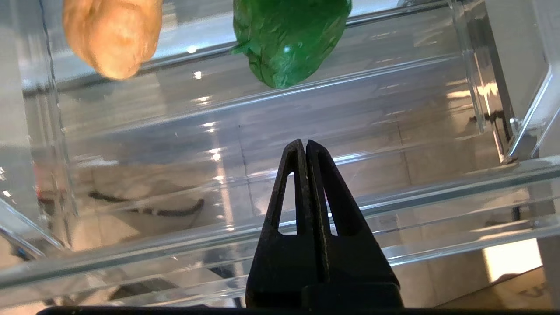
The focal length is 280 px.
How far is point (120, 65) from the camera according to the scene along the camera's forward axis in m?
0.235

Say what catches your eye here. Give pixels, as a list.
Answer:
- pepper [288, 40]

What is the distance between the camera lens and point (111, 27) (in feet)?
0.721

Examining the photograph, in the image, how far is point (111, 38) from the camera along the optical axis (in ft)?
0.730
